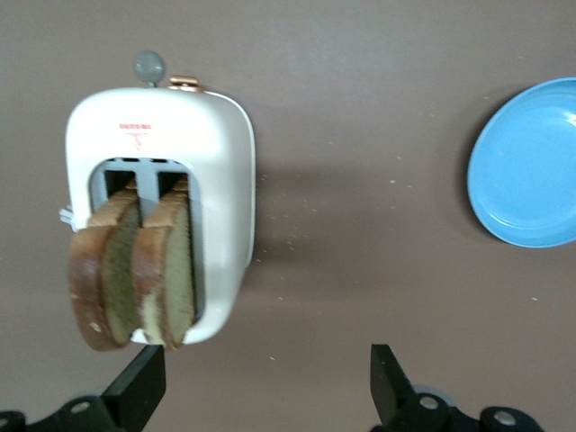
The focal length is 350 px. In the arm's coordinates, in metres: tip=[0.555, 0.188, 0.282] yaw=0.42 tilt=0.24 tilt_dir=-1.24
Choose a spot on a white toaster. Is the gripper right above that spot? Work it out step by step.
White toaster: at (215, 134)
Going straight down, the gripper lands at: (286, 195)
Gap right in the image ≈ -0.047 m
Gap up in the image ≈ 0.089 m
Image right, in the arm's axes = (cos(yaw), sin(yaw)) = (cos(0.42), sin(0.42)) = (0.913, 0.408)
Image up, in the arm's axes = (-sin(yaw), cos(yaw)) = (-0.408, 0.913)
Move = gap right · image right + gap up · image up = -0.047 · (0.913, 0.408) + 0.089 · (-0.408, 0.913) = (-0.079, 0.062) m
New position = tip + move = (0.555, 0.188) + (-0.079, 0.062) = (0.476, 0.250) m
Length of the move = √((-0.079)² + 0.062²) = 0.100 m
Lined up (within 0.02 m)? 0.100 ≥ 0.02, so no
